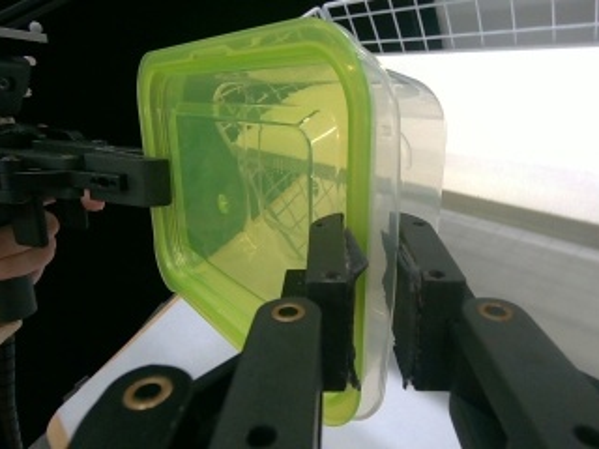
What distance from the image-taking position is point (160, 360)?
50.1 cm

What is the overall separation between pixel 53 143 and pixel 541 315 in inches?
14.37

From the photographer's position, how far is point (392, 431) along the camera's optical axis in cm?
32.6

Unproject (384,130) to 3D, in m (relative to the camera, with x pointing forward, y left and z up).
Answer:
(0.091, -0.019, 0.021)

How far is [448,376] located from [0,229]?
24.3 centimetres

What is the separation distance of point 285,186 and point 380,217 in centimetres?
9.3

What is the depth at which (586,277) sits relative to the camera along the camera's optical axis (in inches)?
12.75

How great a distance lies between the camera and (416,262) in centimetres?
7.9

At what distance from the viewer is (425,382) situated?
2.89 inches

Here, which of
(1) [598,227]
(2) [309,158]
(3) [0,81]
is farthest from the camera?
(1) [598,227]

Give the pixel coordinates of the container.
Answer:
[246, 159]

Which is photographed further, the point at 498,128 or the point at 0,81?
the point at 498,128

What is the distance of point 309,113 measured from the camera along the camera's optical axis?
6.45 inches

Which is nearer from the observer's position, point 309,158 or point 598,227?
point 309,158

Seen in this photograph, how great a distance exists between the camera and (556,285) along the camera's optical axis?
33.1 cm

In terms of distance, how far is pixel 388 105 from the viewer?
9.2cm

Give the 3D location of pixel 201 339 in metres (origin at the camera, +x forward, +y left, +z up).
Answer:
(0.497, 0.116, -0.138)

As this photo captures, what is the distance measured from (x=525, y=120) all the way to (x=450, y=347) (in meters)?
0.35
